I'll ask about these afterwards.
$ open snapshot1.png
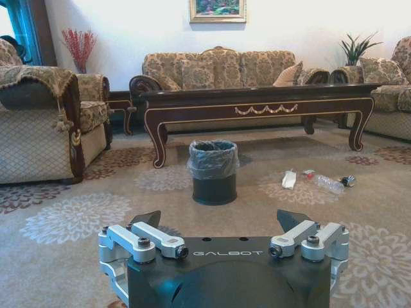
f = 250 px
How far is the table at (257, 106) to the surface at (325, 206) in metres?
Approx. 0.87 metres
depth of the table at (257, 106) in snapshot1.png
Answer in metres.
Approx. 1.76 metres
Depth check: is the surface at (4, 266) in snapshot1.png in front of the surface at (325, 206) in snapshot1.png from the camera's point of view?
Yes
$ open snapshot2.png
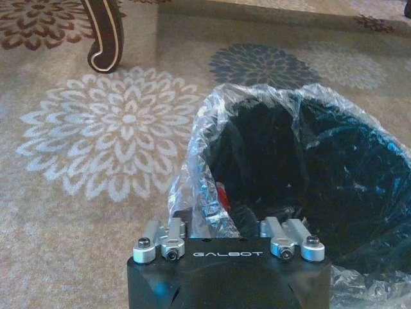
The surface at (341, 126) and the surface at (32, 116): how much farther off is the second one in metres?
Approx. 0.28 metres
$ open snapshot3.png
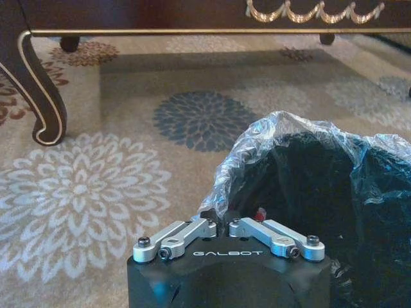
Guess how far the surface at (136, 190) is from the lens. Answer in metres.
Approx. 0.65 metres
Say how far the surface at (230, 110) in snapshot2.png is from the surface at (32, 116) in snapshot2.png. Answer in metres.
Approx. 0.52 metres
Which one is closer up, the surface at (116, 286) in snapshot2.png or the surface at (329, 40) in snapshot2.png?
The surface at (116, 286) in snapshot2.png
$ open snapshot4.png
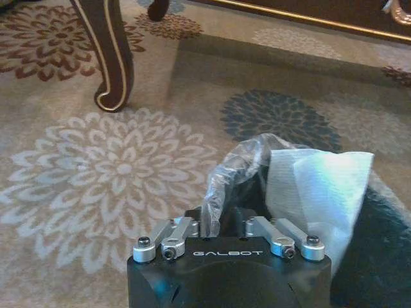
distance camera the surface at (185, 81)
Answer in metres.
Approx. 0.85 metres
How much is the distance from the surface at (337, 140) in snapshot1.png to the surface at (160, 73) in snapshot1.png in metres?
Approx. 1.99 metres
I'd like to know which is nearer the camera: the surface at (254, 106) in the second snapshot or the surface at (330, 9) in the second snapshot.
The surface at (254, 106) in the second snapshot
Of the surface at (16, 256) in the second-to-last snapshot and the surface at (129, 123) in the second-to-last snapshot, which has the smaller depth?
The surface at (16, 256) in the second-to-last snapshot
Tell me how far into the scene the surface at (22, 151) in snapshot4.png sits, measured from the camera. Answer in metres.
Approx. 0.55 metres
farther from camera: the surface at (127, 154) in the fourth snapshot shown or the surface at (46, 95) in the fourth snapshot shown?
The surface at (46, 95) in the fourth snapshot shown
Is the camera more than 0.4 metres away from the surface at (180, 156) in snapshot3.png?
Yes
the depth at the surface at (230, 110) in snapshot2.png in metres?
Approx. 0.26 metres
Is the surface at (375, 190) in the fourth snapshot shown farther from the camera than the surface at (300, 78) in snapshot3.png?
No
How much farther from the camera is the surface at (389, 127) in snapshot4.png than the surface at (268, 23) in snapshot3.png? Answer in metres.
0.19 metres
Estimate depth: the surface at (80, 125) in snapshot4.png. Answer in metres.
Approx. 0.63 metres
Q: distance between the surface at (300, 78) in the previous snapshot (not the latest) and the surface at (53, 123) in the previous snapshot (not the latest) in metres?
Approx. 1.07 metres
